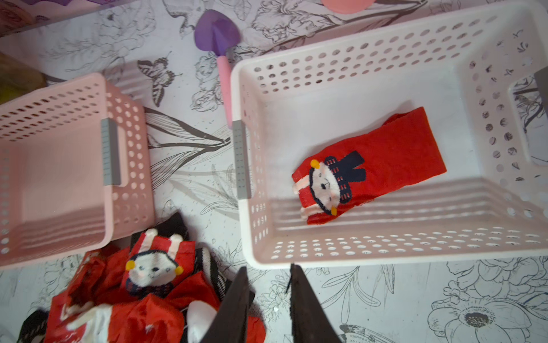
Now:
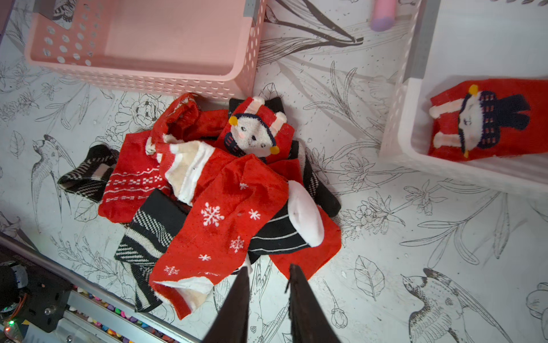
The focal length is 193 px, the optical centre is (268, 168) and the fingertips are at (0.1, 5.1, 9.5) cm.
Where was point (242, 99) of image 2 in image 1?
[141, 232]
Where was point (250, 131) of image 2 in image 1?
[148, 267]
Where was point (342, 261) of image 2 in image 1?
out of view
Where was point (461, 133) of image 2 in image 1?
[318, 202]
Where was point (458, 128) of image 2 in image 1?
[315, 198]
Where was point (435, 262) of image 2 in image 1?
[346, 316]
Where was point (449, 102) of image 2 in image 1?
[301, 178]
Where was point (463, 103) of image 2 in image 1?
[310, 178]
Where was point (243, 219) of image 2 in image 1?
out of view
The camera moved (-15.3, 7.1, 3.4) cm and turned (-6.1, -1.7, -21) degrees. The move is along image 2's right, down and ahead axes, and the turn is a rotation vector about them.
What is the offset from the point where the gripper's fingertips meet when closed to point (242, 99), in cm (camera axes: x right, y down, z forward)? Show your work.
Match in image 1: (141, 232)
Lens distortion: small
Corrected for the turn = (141, 232) rotated by (6.1, 1.7, 21) degrees = (141, 163)
Disparity in x = 141 − 242 = -101 px
Pixels from centre = 141 − 268 = -127 px
Depth = (focal length × move right − pixels from centre × move ahead) ÷ disparity = (193 × (-15.3) − (-127) × 3.4) ÷ (-101) = (-2952.9 − (-431.8)) ÷ (-101) = -2521.1 ÷ (-101) = 25.0 cm
Right of the camera ≈ -3.4 cm
Down from the camera ≈ -8.3 cm
From the fingertips = (right, down, depth) − fingertips = (-3.4, -8.3, 25.0) − (0.1, 5.1, 9.5) = (-3.5, -13.4, 15.5) cm
Between the fingers? no
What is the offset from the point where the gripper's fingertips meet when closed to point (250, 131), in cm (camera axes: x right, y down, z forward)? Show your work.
Match in image 1: (148, 267)
Lens distortion: small
Corrected for the turn = (148, 267) rotated by (6.1, 1.7, 21) degrees = (137, 196)
Disparity in x = 137 − 250 = -113 px
Pixels from centre = 137 − 268 = -131 px
Depth = (focal length × move right − pixels from centre × move ahead) ÷ disparity = (193 × (-15.3) − (-131) × 3.4) ÷ (-113) = (-2952.9 − (-445.4)) ÷ (-113) = -2507.5 ÷ (-113) = 22.2 cm
Right of the camera ≈ -2.1 cm
Down from the camera ≈ -3.9 cm
From the fingertips = (right, down, depth) − fingertips = (-2.1, -3.9, 22.2) − (0.1, 5.1, 9.5) = (-2.2, -9.0, 12.7) cm
Between the fingers? no
